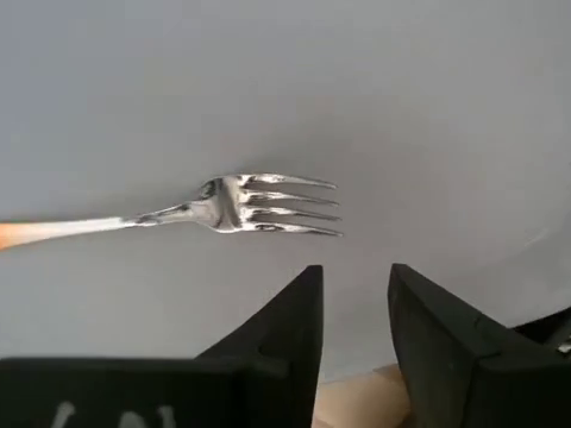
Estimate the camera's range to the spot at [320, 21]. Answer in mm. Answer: Its depth is about 142 mm.
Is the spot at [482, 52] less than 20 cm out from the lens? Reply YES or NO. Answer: YES.
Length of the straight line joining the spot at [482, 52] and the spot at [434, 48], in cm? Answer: Looks like 1.8 cm.
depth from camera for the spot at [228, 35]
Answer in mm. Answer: 148 mm or so.
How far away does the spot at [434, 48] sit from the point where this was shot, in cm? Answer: It's roughly 13.9 cm from the lens.
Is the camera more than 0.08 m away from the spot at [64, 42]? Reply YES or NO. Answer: YES.
